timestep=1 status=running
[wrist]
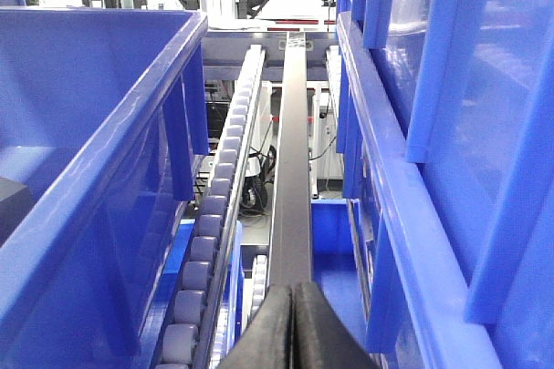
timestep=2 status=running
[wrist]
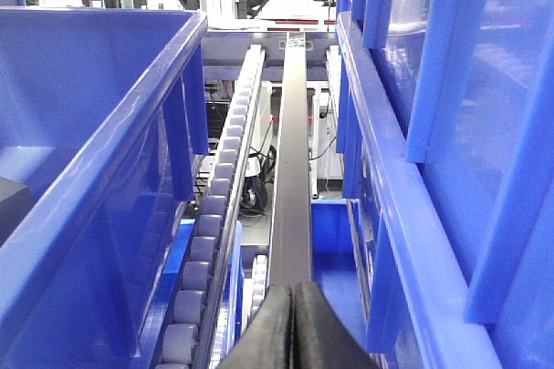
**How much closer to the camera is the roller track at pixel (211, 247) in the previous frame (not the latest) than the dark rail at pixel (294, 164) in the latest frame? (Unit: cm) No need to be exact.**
9 centimetres

